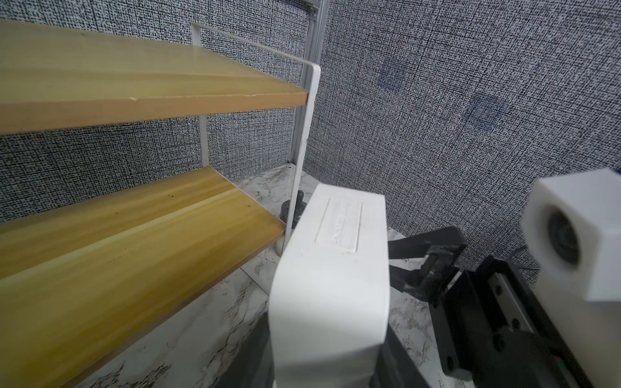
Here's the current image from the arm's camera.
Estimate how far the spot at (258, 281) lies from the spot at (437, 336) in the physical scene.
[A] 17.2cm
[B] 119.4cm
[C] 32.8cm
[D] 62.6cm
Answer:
C
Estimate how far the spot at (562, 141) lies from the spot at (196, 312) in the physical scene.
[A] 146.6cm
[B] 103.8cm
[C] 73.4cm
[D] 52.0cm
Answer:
C
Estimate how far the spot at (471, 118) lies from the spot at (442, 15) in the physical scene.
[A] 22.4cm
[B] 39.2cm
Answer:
A
